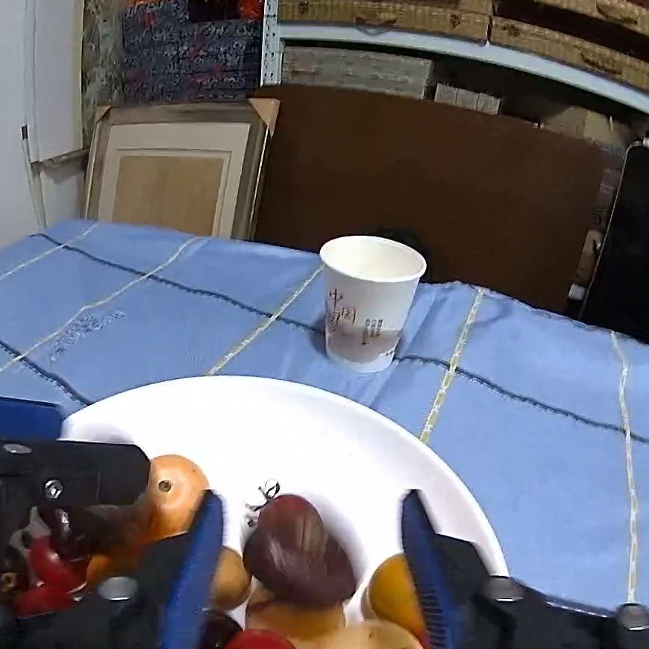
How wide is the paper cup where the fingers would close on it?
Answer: 2.3 in
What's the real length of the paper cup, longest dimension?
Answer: 3.9 in
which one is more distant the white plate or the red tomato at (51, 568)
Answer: the white plate
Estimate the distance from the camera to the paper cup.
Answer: 12.3 in
